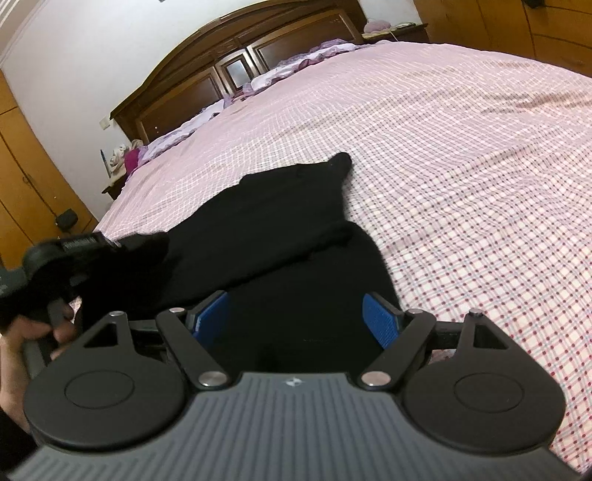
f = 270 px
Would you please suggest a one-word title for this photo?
Bedroom
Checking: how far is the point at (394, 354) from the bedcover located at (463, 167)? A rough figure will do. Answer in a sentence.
distance from the point at (394, 354) to the bedcover located at (463, 167) is roughly 23 centimetres
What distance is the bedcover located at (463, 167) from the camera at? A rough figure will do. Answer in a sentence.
In camera coordinates, the bedcover located at (463, 167) has a depth of 23 centimetres.
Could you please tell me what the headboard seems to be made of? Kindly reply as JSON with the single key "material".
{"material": "wood"}
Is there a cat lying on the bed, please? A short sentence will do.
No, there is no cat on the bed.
